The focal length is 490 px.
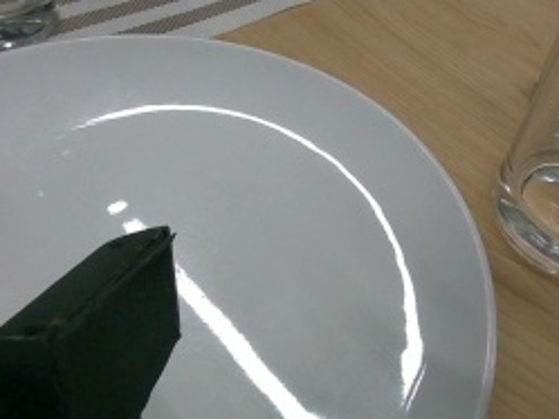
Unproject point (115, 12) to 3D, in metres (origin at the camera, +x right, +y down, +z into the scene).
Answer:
(-0.080, -0.099, 0.256)

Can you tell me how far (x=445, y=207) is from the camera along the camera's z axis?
0.520 feet

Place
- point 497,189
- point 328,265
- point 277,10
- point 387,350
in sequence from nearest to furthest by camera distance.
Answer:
point 387,350 < point 328,265 < point 497,189 < point 277,10

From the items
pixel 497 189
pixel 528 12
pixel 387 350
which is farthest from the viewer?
pixel 528 12

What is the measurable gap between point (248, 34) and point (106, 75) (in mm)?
85

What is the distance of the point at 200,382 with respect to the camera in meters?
0.141

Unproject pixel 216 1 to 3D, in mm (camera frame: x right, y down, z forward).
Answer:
(-33, -113, 272)

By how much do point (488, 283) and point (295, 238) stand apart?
66 millimetres

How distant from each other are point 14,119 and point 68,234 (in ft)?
0.161

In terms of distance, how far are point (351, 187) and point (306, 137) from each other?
0.028 meters

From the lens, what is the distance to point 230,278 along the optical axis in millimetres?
162

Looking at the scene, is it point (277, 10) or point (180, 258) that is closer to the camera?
point (180, 258)

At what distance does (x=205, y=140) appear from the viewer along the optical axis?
0.194 m

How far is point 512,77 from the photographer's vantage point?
250 millimetres

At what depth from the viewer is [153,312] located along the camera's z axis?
0.084 m

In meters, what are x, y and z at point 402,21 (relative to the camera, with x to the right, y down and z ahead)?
(0.072, -0.109, 0.276)

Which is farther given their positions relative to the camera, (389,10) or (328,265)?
(389,10)

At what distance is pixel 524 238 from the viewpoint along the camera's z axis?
172 millimetres

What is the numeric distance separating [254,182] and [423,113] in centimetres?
9.4

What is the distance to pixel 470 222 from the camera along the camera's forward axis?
0.499 feet

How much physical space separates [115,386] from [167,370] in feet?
0.240

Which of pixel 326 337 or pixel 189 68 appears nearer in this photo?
pixel 326 337

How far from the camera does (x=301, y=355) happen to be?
0.145 m
